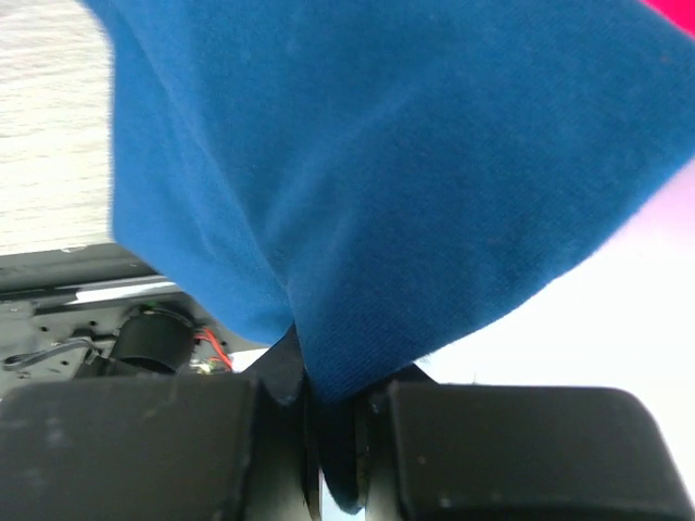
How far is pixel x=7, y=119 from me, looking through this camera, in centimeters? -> 27.2 centimeters
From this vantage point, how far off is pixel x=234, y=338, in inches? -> 15.3 inches
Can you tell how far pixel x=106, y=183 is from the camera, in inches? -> 11.9 inches
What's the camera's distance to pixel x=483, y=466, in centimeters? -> 3.0 centimeters
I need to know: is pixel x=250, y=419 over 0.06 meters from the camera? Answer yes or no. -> No
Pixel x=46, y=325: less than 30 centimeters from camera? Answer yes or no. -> No
